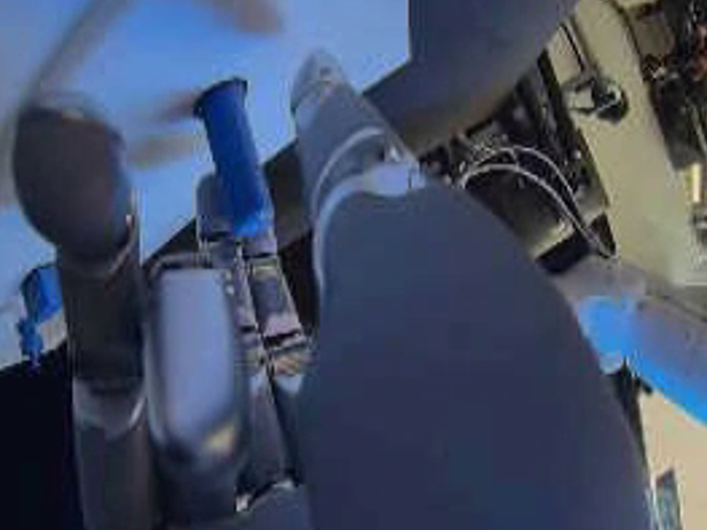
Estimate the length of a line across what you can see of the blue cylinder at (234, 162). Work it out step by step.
Actual size ≈ 4.7 cm
Endpoints: (217, 84), (250, 234)
Apparent size = √((250 - 217)² + (234 - 84)²) = 154 px
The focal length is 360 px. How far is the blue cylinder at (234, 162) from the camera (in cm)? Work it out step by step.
Depth = focal length × actual size / apparent size = 360 × 4.7 / 154 = 11.0 cm
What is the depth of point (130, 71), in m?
0.085
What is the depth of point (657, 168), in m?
2.003
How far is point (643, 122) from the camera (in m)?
1.992
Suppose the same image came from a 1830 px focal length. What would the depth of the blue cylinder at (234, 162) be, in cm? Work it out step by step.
Depth = focal length × actual size / apparent size = 1830 × 4.7 / 154 = 55.9 cm
